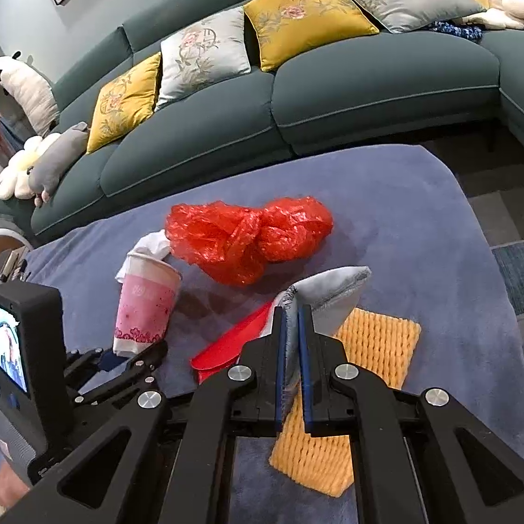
The real width of the red plastic bag is roughly 67 millimeters.
Along its longest axis, the red plastic bag measures 138 millimeters.
As the crow flies, the pink-patterned cup @ column 151, row 284 to the white tissue @ column 154, row 245 is 124 millimeters.
